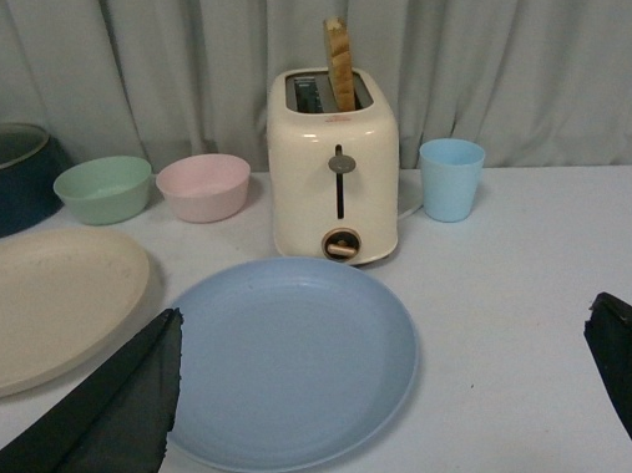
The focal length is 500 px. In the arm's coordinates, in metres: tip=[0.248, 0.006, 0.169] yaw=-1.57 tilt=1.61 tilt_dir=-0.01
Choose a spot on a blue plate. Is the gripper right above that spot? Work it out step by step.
Blue plate: at (288, 360)
Spot straight below the gripper: below the picture
Gap right in the picture ≈ -0.046 m
Gap up in the picture ≈ 0.231 m
Picture right, in the arm's axes = (cos(yaw), sin(yaw)) = (cos(-1.57), sin(-1.57)) = (0.001, -1.000)
Picture up, in the arm's axes = (-sin(yaw), cos(yaw)) = (1.000, 0.001)
Move = gap right * picture right + gap up * picture up = -0.046 * (0.001, -1.000) + 0.231 * (1.000, 0.001) = (0.231, 0.046) m
Goal = tip + move = (0.248, 0.006) + (0.231, 0.046) = (0.479, 0.052) m
Length of the move = sqrt(0.231^2 + 0.046^2) = 0.236 m
Lined up (within 0.02 m)? 0.236 >= 0.02, so no
